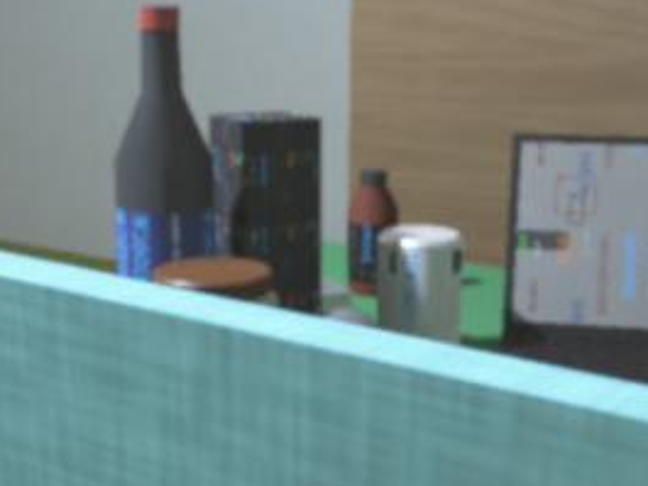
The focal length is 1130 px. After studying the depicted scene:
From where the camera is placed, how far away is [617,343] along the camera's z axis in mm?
1000

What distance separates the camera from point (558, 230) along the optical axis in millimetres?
1047

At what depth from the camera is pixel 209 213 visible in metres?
0.874

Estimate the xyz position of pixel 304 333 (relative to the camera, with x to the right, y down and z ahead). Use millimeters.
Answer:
(-5, 23, 284)

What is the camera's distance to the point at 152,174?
84.3cm

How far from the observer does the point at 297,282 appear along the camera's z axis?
0.944 m

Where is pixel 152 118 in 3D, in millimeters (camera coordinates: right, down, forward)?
(-127, -93, 849)

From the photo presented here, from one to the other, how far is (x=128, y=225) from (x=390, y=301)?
0.242m

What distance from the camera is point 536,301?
1040mm

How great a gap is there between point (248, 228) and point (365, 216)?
293 millimetres

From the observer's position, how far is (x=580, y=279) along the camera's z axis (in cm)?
103.6

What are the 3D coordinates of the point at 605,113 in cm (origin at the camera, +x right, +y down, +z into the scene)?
(32.4, -14.9, 131.2)

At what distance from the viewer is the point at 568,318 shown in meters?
1.032

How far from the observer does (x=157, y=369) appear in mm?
309
